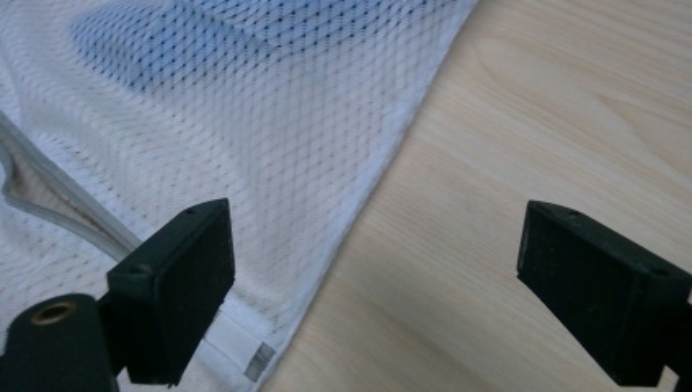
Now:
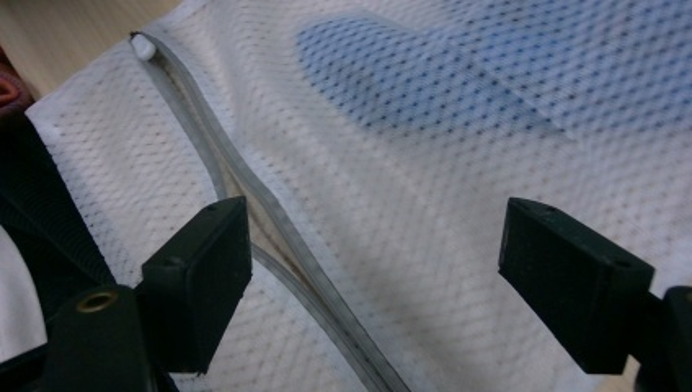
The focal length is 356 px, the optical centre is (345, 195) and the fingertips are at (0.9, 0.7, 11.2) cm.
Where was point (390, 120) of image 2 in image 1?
[146, 74]
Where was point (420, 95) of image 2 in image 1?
[164, 47]
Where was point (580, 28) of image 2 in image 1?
out of view
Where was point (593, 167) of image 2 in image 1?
[317, 69]
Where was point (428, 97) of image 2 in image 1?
[171, 47]
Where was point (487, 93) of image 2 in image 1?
[211, 30]
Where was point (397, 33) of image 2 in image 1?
[142, 4]
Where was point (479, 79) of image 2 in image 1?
[202, 20]
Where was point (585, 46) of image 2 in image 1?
out of view
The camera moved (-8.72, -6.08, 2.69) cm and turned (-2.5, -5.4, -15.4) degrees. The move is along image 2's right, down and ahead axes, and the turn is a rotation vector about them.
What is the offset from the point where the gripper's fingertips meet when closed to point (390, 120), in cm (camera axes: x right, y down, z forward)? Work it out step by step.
In image 1: (146, 74)
Lens distortion: small
With the camera's turn undone = (146, 74) rotated by (2.5, 5.4, 15.4) degrees = (224, 19)
Shift in x = 224 - 390 = -166 px
Pixels from centre = 224 - 345 = -121 px
Depth = (focal length · move right - pixels from centre · move ahead) / shift = (356 · (-8.72) - (-121) · 2.69) / (-166) = (-3104.32 - (-325.49)) / (-166) = -2778.83 / (-166) = 16.7 cm
Right of the camera = (x - centre x) · depth / focal length = (390 - 345) · 16.7 / 356 = 2.1 cm
Down from the camera = (y - centre y) · depth / focal length = (120 - 195) · 16.7 / 356 = -3.5 cm
Offset = (right, down, depth) - fingertips = (2.1, -3.5, 16.7) - (0.9, 0.7, 11.2) = (1.2, -4.2, 5.5) cm
Is that point where the fingertips would close? no
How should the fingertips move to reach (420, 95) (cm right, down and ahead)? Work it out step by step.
In image 1: (164, 47)
Lens distortion: small
With the camera's turn undone = (164, 47) rotated by (2.5, 5.4, 15.4) degrees = (247, -4)
Shift in x = 247 - 420 = -173 px
Pixels from centre = 247 - 345 = -98 px
Depth = (focal length · move right - pixels from centre · move ahead) / shift = (356 · (-8.72) - (-98) · 2.69) / (-173) = (-3104.32 - (-263.62)) / (-173) = -2840.7 / (-173) = 16.4 cm
Right of the camera = (x - centre x) · depth / focal length = (420 - 345) · 16.4 / 356 = 3.5 cm
Down from the camera = (y - centre y) · depth / focal length = (95 - 195) · 16.4 / 356 = -4.6 cm
Offset = (right, down, depth) - fingertips = (3.5, -4.6, 16.4) - (0.9, 0.7, 11.2) = (2.6, -5.3, 5.2) cm
Is that point where the fingertips would close? no
